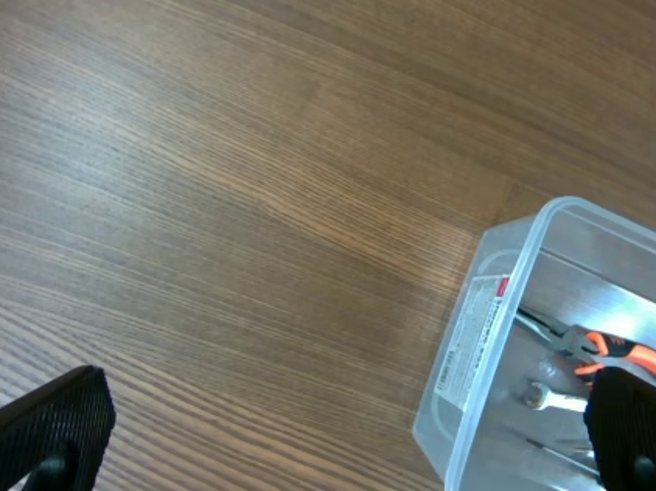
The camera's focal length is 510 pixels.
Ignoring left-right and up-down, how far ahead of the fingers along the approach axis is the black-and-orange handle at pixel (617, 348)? 216mm.
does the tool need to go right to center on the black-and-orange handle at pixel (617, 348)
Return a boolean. True
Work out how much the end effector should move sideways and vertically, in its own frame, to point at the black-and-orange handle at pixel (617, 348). Right by 193mm; down by 178mm.
